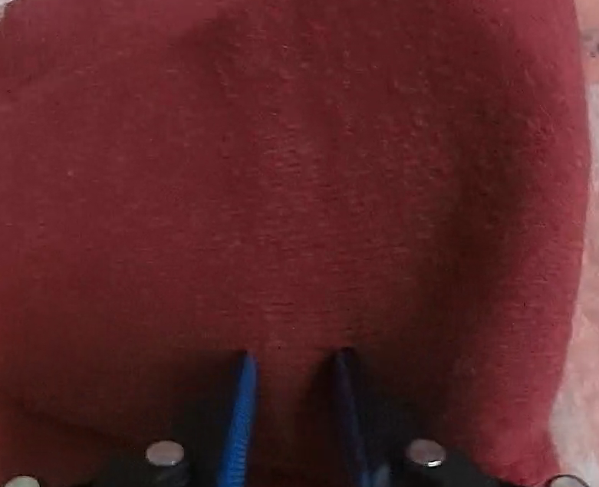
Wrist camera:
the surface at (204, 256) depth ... 138 millimeters.
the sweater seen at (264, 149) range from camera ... 141 millimeters.
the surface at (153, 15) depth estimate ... 183 millimeters.
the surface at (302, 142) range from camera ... 135 millimeters.
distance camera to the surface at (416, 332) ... 109 millimeters.
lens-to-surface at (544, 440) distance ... 97 millimeters.
